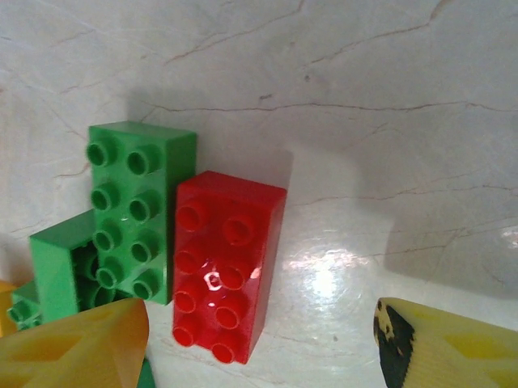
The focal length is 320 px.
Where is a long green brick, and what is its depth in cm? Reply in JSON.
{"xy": [137, 210], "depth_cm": 10.8}
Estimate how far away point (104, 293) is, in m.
0.135
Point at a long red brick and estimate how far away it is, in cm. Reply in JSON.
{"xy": [222, 267], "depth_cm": 10.1}
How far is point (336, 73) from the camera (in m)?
0.093
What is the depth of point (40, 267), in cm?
11.9
